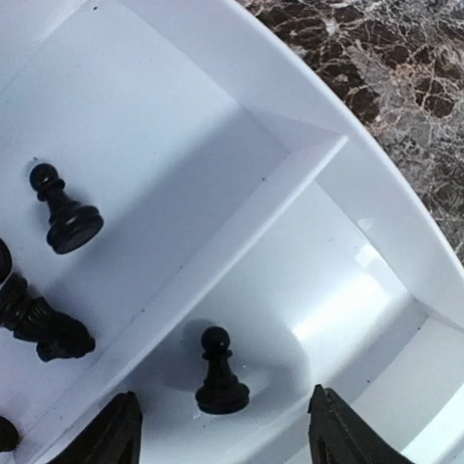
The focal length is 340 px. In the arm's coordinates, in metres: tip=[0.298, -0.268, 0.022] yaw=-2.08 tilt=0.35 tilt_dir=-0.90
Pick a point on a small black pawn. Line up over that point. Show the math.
Small black pawn: pixel (222, 396)
Spot straight below the gripper: (225, 408)
Error right in the image ≈ -0.001 m
Error up in the image ≈ 0.008 m
Image right, in the arm's axes = (cos(yaw), sin(yaw)) = (cos(-2.08), sin(-2.08)) = (-0.487, -0.873)
Image up, in the arm's axes = (-sin(yaw), cos(yaw)) = (0.873, -0.487)
Move = error right × image right + error up × image up = -0.001 × (-0.487, -0.873) + 0.008 × (0.873, -0.487) = (0.007, -0.003) m
Goal = tip + move = (0.298, -0.268) + (0.007, -0.003) = (0.305, -0.271) m
Length of the move = √(0.007² + (-0.003)²) = 0.008 m
Lined up before moving (within 0.02 m)? 0.008 < 0.02, so yes
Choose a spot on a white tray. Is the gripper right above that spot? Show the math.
White tray: pixel (154, 90)
Spot straight below the gripper: (225, 408)
Error right in the image ≈ -0.017 m
Error up in the image ≈ 0.094 m
Image right, in the arm's axes = (cos(yaw), sin(yaw)) = (cos(-2.08), sin(-2.08)) = (-0.487, -0.873)
Image up, in the arm's axes = (-sin(yaw), cos(yaw)) = (0.873, -0.487)
Move = error right × image right + error up × image up = -0.017 × (-0.487, -0.873) + 0.094 × (0.873, -0.487) = (0.090, -0.031) m
Goal = tip + move = (0.298, -0.268) + (0.090, -0.031) = (0.388, -0.299) m
Length of the move = √(0.090² + (-0.031)²) = 0.095 m
Lined up (within 0.02 m)? 0.095 ≥ 0.02, so no
